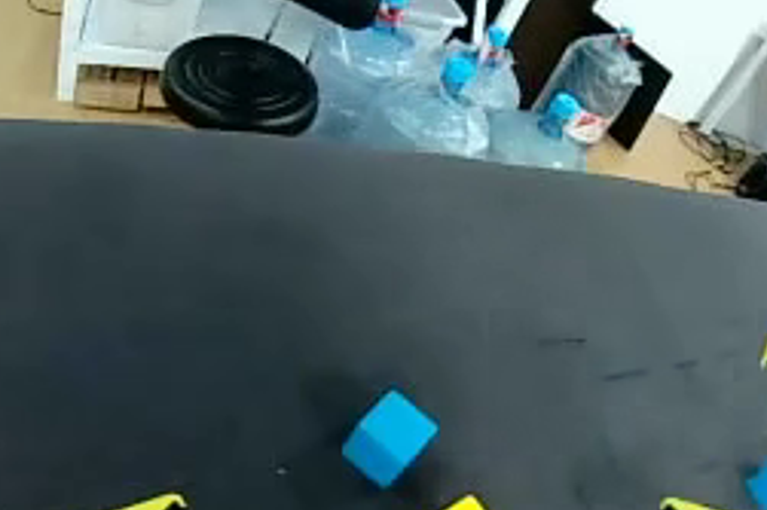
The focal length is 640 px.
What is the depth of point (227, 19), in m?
1.419
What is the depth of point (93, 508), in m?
0.234
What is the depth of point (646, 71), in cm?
211.1
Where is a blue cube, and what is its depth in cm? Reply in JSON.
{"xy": [389, 435], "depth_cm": 29.0}
